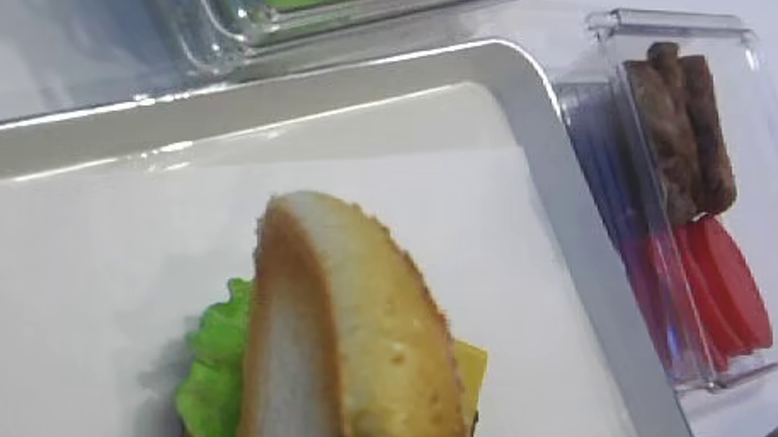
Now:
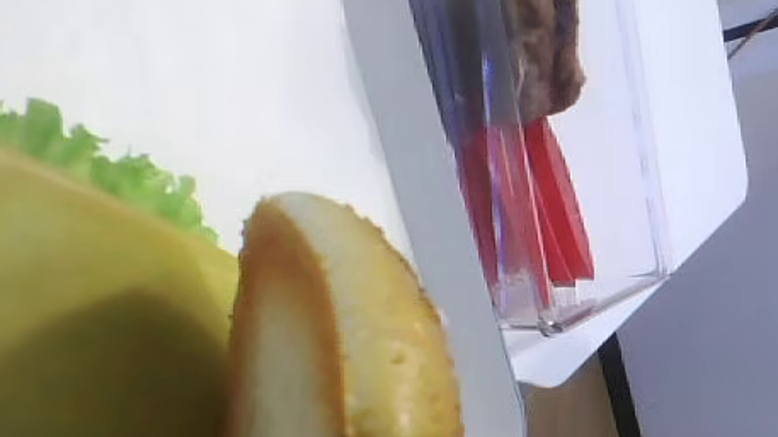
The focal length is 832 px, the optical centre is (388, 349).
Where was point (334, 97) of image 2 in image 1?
[523, 225]
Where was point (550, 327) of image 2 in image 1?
[713, 383]
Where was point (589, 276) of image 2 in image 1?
[765, 345]
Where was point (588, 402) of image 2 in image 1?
out of view
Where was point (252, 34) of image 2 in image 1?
[460, 191]
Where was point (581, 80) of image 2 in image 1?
[730, 186]
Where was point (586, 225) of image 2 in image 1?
[764, 303]
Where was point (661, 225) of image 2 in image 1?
out of view
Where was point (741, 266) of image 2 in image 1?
out of view
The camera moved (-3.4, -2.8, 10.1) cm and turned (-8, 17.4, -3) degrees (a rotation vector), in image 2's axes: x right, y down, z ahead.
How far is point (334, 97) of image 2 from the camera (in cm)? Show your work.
Same point in image 1: (523, 225)
Lens distortion: small
Corrected for the turn = (523, 225) rotated by (8, -17.4, 3) degrees = (278, 104)
Shift in x = 278 - 334 = -56 px
Pixels from centre = 278 - 388 = -110 px
Depth = (focal length * move right - pixels from centre * move ahead) / shift = (832 * (-3.4) - (-110) * 10.1) / (-56) = (-2828.8 - (-1111)) / (-56) = -1717.8 / (-56) = 30.7 cm
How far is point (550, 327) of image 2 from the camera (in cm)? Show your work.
Same point in image 1: (713, 383)
Lens distortion: small
Corrected for the turn = (713, 383) rotated by (8, -17.4, 3) degrees = (446, 277)
Shift in x = 446 - 550 = -104 px
Pixels from centre = 446 - 388 = 58 px
Depth = (focal length * move right - pixels from centre * move ahead) / shift = (832 * (-3.4) - 58 * 10.1) / (-104) = (-2828.8 - 585.8) / (-104) = -3414.6 / (-104) = 32.8 cm
